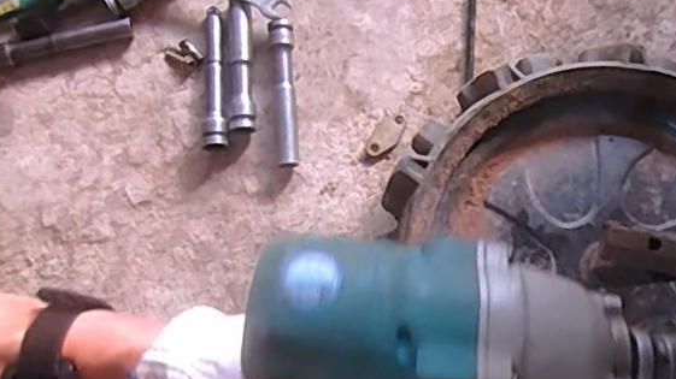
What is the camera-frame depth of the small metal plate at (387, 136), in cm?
57.4
